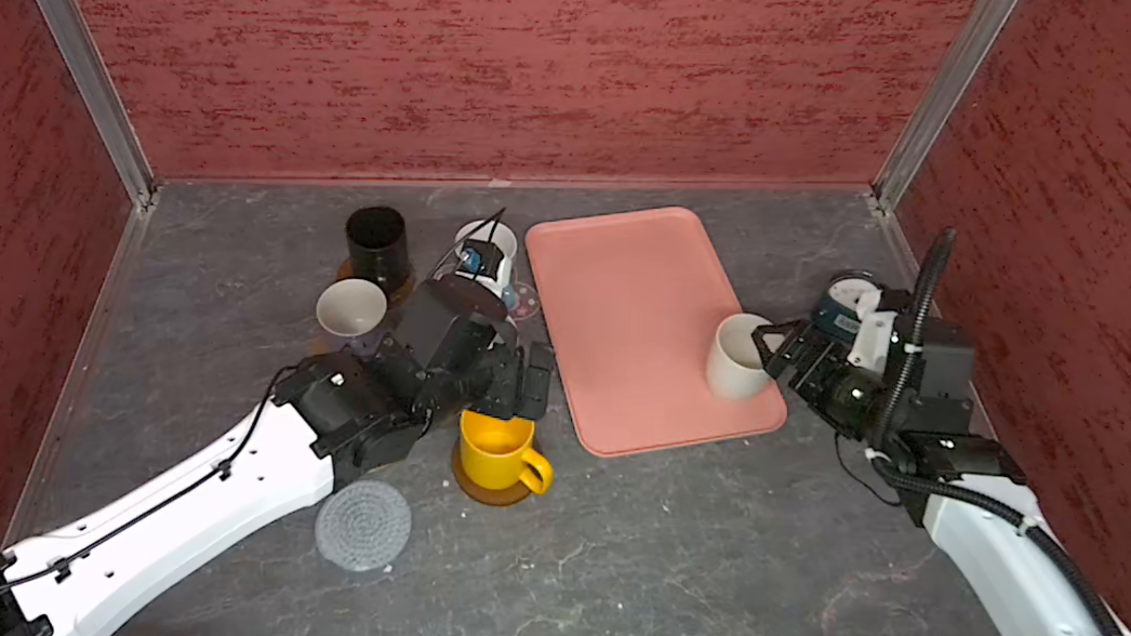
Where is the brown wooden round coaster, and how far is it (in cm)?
(494, 497), 91.1 cm
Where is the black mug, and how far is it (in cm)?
(376, 236), 104.0 cm
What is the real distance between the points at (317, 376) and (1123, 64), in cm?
88.5
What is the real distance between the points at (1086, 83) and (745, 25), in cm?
38.2
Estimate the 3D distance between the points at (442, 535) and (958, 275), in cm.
80.5
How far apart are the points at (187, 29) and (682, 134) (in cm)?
72.2
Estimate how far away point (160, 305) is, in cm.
109.9
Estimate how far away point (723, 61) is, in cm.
108.1
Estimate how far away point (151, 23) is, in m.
1.051
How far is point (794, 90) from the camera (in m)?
1.128
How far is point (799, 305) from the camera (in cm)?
109.8
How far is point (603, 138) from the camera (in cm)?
119.7
